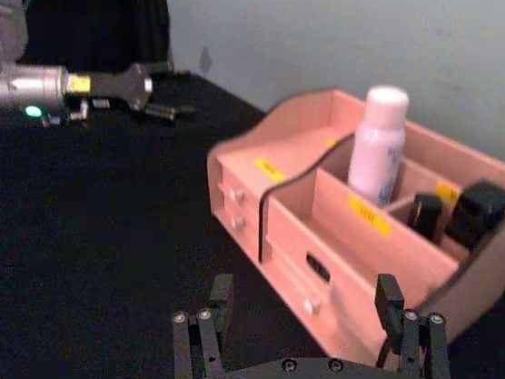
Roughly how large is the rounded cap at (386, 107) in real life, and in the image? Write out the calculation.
True span: about 3.6 cm
Edges: (384, 127), (390, 86)
Apparent span = sqrt((390 - 384)^2 + (127 - 86)^2) = 41 px
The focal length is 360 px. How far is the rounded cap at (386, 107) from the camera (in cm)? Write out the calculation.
Distance = focal length * true span / apparent span = 360 * 3.6 / 41 = 31.6 cm
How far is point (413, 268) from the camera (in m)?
0.28
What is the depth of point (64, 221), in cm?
42.1
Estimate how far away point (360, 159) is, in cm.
32.0
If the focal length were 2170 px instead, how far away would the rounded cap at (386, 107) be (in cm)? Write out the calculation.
Distance = focal length * true span / apparent span = 2170 * 3.6 / 41 = 190.5 cm
